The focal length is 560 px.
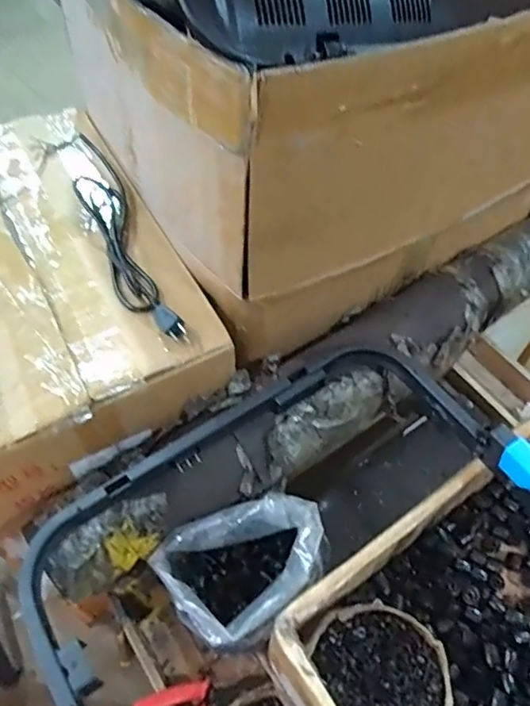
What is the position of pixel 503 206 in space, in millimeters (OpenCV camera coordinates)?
(345, -212, 806)

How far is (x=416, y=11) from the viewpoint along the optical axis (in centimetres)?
51.4

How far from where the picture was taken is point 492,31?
1.632 ft

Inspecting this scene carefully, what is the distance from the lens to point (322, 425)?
26.79 inches

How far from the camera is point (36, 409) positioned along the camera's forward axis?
0.567 metres

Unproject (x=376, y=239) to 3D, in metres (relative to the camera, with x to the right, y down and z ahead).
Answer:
(0.136, -0.138, 0.677)

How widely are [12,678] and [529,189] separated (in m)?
1.405

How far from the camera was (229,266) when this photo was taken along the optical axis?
615mm

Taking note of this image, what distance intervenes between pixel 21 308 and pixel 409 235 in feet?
1.576

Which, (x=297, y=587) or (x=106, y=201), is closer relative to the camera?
(x=297, y=587)

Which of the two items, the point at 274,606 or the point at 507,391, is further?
the point at 507,391

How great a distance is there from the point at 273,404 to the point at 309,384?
1.95 inches

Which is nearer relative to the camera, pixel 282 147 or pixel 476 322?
pixel 282 147

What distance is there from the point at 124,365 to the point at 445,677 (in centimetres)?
48.5

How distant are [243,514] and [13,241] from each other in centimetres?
43.6

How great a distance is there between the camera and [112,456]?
2.162 feet

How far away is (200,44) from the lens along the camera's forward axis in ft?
1.461

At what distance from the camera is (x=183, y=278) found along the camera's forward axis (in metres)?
0.683

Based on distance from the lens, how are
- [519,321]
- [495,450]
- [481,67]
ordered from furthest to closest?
[519,321]
[495,450]
[481,67]

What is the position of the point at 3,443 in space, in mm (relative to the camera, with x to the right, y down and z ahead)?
(-258, 89, 548)

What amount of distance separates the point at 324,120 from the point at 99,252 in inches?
13.55

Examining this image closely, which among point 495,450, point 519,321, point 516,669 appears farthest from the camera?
point 519,321

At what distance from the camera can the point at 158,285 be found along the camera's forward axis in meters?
0.692
